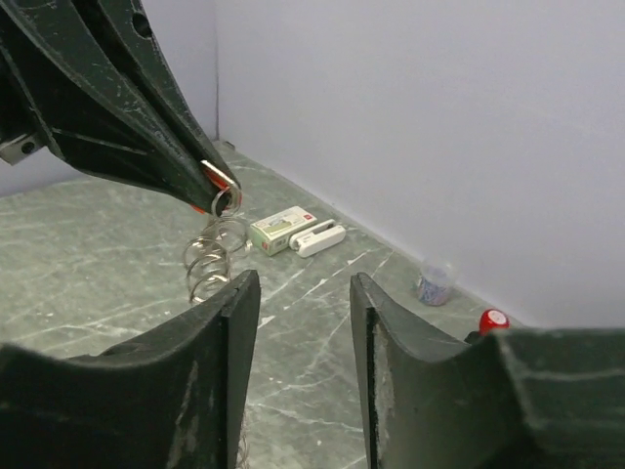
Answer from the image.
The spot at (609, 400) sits 0.031 m from the camera.
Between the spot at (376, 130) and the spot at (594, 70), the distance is 0.320 m.
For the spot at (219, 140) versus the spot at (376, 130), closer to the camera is the spot at (376, 130).
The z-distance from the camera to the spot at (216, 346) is 0.088 m.
